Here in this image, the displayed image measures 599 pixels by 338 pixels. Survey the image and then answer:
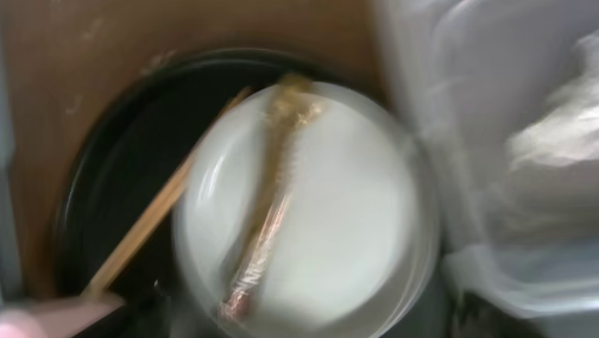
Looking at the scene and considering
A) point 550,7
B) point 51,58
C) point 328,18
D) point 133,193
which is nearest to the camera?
point 550,7

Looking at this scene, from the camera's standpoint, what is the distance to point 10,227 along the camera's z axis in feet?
1.365

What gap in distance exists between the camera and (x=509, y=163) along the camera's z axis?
234 mm

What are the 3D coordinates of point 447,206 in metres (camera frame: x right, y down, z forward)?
(0.094, 0.024, 0.242)

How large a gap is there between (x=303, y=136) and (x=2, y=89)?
1.215ft

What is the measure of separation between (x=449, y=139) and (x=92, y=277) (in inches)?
13.42

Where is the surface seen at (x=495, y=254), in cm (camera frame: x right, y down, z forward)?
(12.0, 5.2, 23.3)

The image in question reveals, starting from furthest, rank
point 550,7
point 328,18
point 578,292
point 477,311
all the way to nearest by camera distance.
point 328,18
point 550,7
point 578,292
point 477,311

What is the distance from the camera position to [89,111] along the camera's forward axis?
14.91 inches

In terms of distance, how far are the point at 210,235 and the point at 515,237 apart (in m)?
0.216

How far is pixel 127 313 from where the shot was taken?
3.04 inches

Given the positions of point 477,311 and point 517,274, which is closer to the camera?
point 477,311

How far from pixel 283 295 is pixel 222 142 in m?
0.125

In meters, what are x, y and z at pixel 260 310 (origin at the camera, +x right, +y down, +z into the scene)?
(-0.029, 0.107, 0.293)

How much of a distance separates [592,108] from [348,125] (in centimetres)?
14.0

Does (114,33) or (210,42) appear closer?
(210,42)

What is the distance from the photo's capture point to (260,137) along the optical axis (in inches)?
11.50

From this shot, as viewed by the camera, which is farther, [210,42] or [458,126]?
[210,42]

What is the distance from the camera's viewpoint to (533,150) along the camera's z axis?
0.227 meters

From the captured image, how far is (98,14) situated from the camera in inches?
14.80

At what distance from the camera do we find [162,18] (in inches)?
13.61

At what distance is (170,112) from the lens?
0.334 m

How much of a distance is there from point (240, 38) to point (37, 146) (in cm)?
25.9
